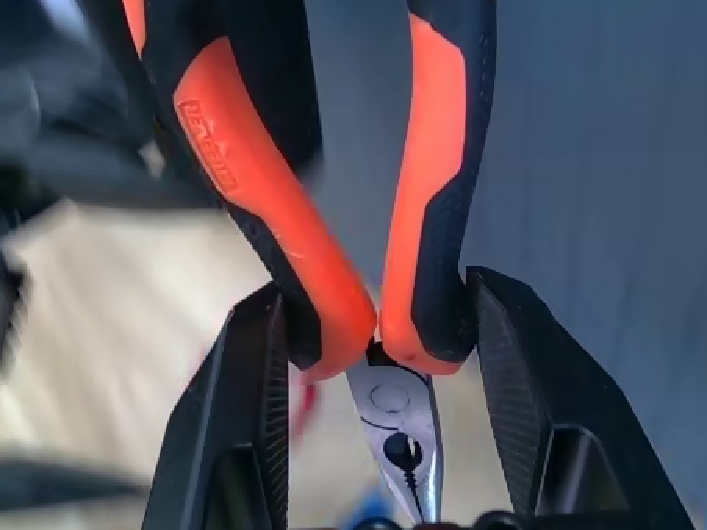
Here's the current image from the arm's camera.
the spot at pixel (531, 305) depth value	10.6cm
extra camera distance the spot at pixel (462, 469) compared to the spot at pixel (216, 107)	24.5cm
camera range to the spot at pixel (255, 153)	9.8cm
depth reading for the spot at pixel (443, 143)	9.5cm
